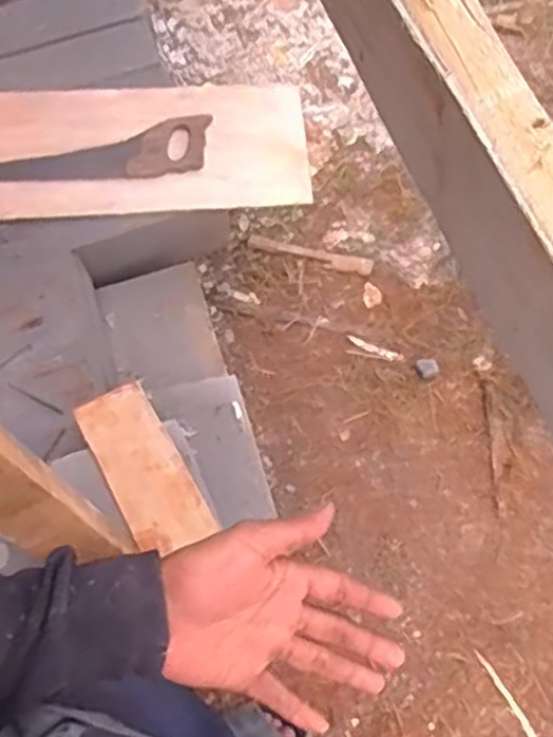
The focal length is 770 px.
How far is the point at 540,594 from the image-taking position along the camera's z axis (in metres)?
1.314

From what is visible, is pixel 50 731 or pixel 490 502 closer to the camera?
pixel 50 731

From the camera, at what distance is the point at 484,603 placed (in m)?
1.316

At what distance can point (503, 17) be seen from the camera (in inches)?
69.09

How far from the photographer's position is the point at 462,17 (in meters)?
0.656

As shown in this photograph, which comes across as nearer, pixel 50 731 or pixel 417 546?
pixel 50 731

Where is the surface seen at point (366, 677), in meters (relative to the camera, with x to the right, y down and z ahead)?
(0.058, 0.198, 0.493)

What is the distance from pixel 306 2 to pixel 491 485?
1.136 meters

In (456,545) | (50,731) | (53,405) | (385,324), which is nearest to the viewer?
(50,731)

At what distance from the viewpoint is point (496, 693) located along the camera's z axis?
1.269 m

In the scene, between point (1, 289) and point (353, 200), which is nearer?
point (1, 289)

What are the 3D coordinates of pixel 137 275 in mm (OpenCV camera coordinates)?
(-271, -183, 1537)

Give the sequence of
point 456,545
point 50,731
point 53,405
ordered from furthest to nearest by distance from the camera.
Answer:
point 456,545 → point 53,405 → point 50,731

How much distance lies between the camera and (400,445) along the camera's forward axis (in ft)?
4.653

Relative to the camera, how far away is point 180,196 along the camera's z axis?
140.9 centimetres

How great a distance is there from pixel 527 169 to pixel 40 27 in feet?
3.734

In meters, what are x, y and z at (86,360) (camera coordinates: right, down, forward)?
(-0.293, -0.012, 1.214)

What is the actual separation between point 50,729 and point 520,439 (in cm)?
111.8

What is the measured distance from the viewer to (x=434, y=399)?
4.756 feet

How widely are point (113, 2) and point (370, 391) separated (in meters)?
0.862

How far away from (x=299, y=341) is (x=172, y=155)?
419mm

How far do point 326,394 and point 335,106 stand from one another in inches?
25.43

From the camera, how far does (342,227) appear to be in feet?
5.248
